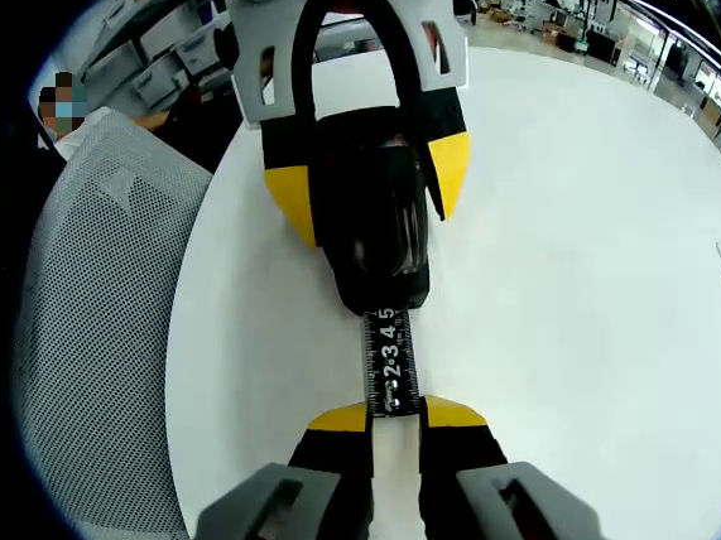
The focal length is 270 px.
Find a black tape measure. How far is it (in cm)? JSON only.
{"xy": [393, 394], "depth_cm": 11.3}
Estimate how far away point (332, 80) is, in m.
0.285
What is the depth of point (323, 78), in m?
0.291
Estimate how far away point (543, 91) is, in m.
0.249
